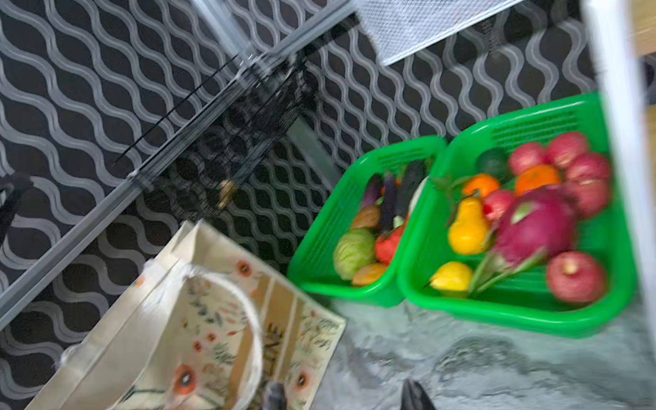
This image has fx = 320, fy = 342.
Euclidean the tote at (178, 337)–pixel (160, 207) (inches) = 12
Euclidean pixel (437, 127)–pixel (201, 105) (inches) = 19
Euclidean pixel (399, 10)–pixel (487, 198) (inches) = 11
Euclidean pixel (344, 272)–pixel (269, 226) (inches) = 10
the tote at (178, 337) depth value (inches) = 15
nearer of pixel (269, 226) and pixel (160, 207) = pixel (160, 207)
